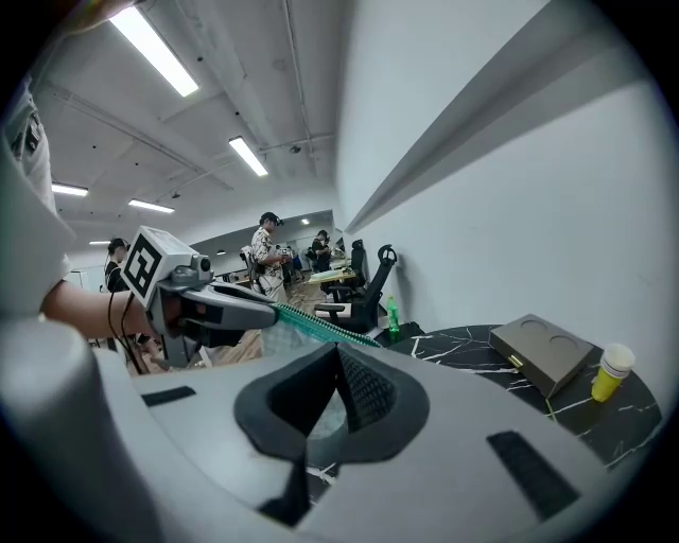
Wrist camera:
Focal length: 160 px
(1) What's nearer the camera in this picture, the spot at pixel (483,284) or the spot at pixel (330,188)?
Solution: The spot at pixel (483,284).
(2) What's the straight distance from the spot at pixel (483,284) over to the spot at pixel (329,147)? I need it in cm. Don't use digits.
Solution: Three hundred thirty-eight centimetres.
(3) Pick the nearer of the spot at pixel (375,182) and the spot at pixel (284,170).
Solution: The spot at pixel (375,182).
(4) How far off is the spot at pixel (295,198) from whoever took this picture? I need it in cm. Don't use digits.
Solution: Three hundred eighty-six centimetres.
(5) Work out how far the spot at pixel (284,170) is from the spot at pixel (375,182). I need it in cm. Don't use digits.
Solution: Three hundred twelve centimetres.
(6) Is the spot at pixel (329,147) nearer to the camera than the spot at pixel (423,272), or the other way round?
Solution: The spot at pixel (423,272).
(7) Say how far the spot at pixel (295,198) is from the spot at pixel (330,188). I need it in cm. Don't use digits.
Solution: Ninety-four centimetres.
